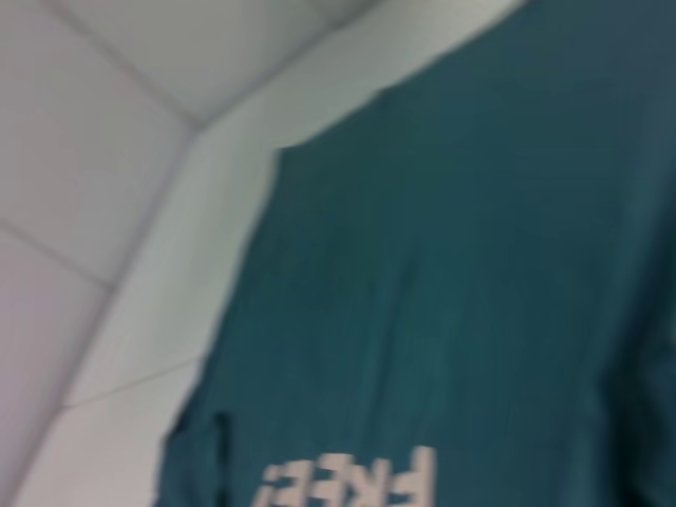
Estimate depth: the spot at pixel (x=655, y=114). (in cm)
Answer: 42.8 centimetres
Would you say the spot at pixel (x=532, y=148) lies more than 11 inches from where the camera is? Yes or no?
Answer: yes
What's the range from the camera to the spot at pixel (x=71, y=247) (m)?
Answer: 1.052 metres
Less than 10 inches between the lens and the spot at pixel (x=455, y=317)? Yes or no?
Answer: no
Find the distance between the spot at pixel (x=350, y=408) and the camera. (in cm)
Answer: 48.3 centimetres
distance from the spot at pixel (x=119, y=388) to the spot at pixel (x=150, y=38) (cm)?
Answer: 63.2 centimetres
